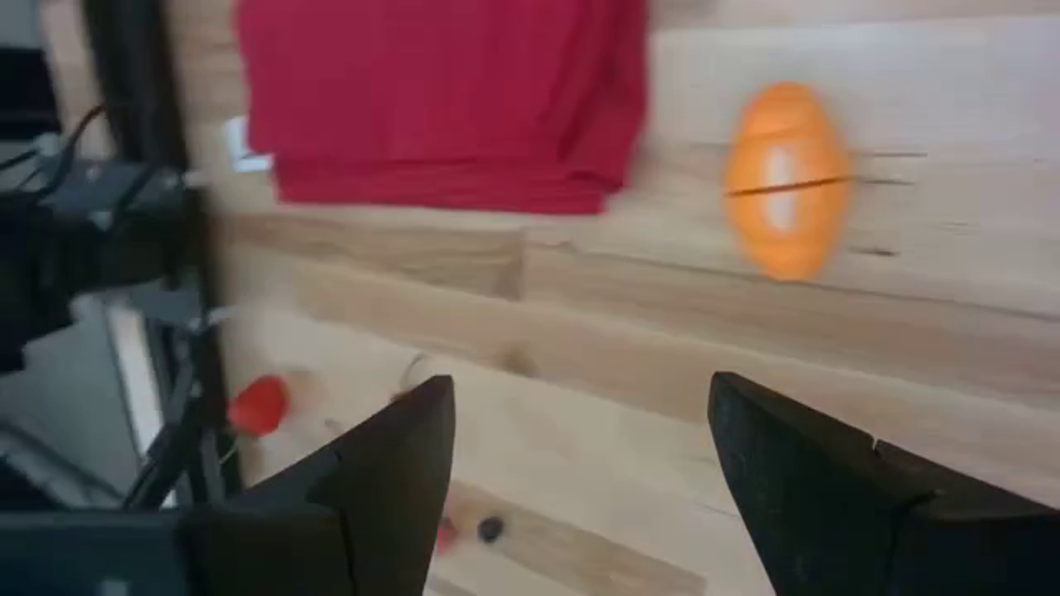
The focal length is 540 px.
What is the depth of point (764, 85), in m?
0.21
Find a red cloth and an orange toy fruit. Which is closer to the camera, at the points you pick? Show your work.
Red cloth: pixel (457, 105), depth ~ 27.1 cm
Orange toy fruit: pixel (789, 163), depth ~ 18.9 cm
Comparison: 18.9 < 27.1
Answer: orange toy fruit
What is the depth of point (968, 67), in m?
0.18
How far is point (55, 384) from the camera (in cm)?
289.3
